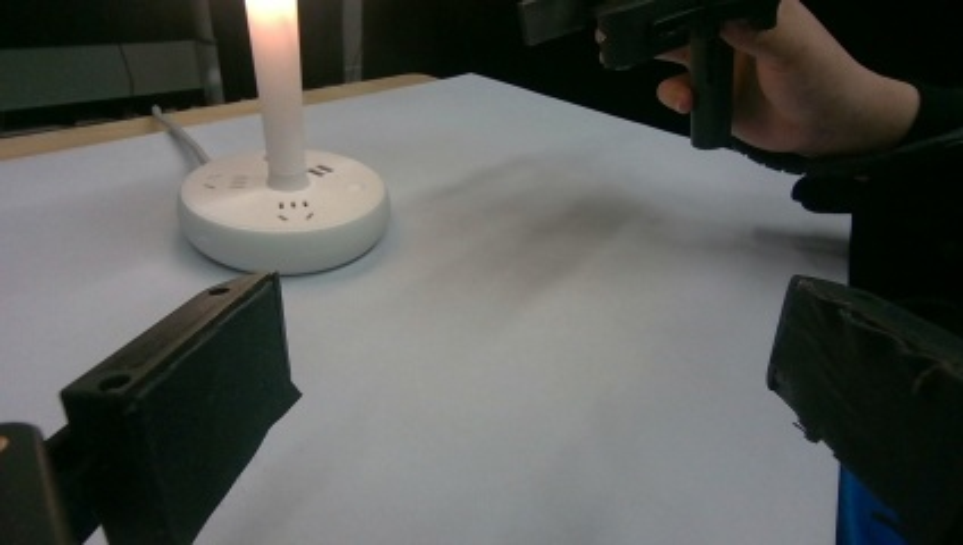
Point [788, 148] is 84 millimetres above the table.
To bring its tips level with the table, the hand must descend 96 millimetres.
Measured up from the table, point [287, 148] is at 55 millimetres.
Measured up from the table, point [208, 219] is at 28 millimetres.
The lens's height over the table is 164 millimetres.
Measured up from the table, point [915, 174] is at 81 millimetres.
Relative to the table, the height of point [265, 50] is 105 millimetres.
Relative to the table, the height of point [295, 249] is 18 millimetres.
